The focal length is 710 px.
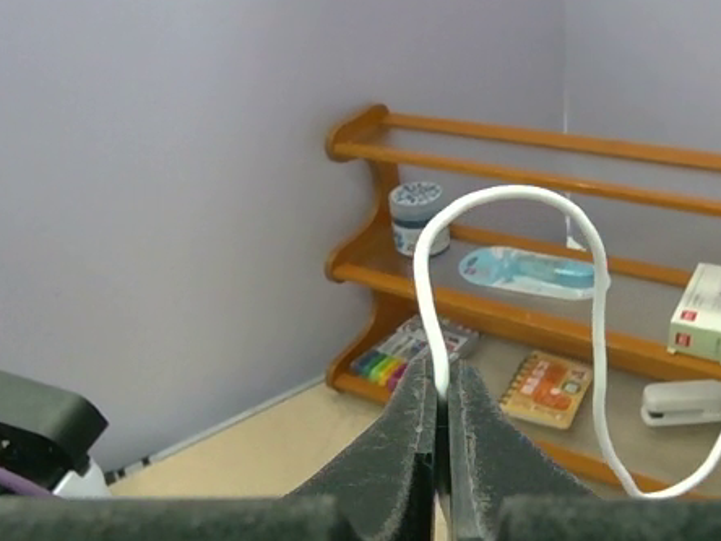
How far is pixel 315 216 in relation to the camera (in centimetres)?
85.1

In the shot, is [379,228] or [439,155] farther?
[379,228]

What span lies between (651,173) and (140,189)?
0.506 meters

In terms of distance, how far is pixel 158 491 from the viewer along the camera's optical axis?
2.689 feet

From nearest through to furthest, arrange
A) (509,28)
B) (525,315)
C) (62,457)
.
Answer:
(62,457), (525,315), (509,28)

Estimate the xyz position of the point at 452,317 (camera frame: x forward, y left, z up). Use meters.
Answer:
(0.893, -0.119, -0.060)

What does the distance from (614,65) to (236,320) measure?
1.769 feet

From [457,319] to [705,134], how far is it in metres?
0.365

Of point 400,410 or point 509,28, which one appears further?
point 509,28

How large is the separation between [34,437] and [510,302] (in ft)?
1.563

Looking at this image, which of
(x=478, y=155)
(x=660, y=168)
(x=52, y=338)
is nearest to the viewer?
(x=660, y=168)

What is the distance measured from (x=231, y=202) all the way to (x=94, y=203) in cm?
13.6

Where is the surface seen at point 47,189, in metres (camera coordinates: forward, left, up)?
(0.715, 0.294, 0.076)

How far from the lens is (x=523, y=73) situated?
0.882 metres

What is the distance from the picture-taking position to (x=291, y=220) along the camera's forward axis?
0.839 meters

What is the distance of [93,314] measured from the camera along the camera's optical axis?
2.604 ft

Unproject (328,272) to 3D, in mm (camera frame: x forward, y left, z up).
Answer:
(816, 33, -2)

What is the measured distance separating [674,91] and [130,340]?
2.158 feet

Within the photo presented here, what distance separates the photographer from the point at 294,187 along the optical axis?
2.698 ft

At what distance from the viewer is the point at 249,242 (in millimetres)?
830

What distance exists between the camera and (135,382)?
85.5cm

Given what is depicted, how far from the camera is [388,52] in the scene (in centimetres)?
79.2

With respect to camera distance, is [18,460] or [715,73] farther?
[715,73]
